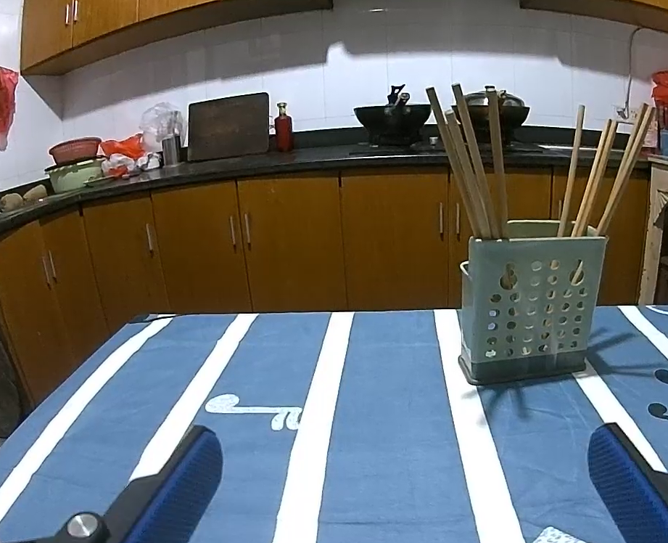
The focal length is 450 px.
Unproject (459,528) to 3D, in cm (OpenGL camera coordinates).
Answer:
(7.4, -16.1, -23.8)

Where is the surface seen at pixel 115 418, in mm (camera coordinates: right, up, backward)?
(-218, -136, -381)

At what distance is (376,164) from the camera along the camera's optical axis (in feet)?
4.911

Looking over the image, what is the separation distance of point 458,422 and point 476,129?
1.534 meters

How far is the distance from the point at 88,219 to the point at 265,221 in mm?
816

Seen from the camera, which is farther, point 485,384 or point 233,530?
point 485,384

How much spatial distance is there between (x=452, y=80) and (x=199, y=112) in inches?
47.62

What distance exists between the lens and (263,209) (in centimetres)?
159.3

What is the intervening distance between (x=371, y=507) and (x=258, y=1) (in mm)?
1947

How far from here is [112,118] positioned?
213.6 centimetres

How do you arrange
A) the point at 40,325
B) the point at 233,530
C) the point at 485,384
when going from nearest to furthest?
1. the point at 233,530
2. the point at 485,384
3. the point at 40,325

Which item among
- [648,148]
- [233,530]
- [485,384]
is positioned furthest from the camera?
[648,148]

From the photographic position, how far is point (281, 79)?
1.979 metres

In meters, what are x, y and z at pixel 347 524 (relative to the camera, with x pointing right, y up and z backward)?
(0.003, -0.162, -0.255)

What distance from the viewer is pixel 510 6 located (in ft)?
5.641

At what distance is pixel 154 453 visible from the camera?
33.3 centimetres

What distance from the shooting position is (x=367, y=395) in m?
0.397

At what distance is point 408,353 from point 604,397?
0.687 feet

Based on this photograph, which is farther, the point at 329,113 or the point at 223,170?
the point at 329,113

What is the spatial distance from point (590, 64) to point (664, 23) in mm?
474

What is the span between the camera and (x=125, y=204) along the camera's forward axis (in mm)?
1657

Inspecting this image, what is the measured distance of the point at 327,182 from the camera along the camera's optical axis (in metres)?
1.535

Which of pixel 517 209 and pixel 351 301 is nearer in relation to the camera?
pixel 517 209
